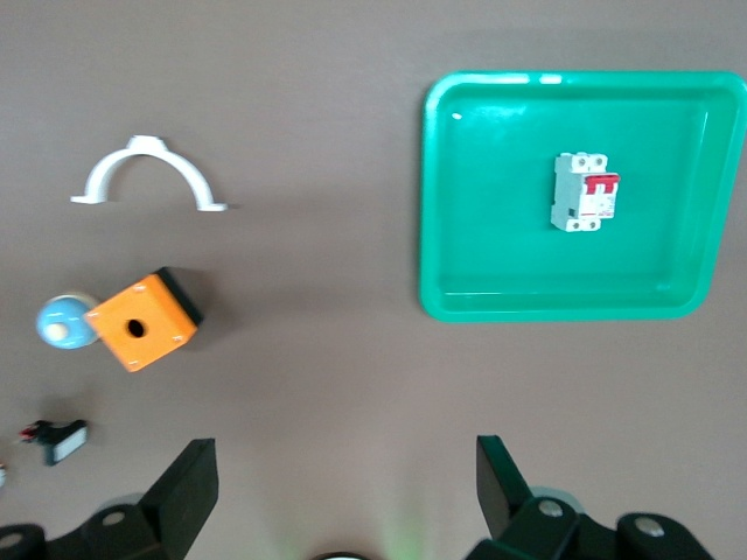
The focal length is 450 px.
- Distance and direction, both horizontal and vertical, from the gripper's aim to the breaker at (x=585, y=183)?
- 216 millimeters right; 122 millimeters up
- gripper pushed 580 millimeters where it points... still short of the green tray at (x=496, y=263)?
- no
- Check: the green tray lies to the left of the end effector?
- no
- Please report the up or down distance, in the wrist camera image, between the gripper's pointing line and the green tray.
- 39 millimeters up
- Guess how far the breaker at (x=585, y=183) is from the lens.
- 435 millimeters
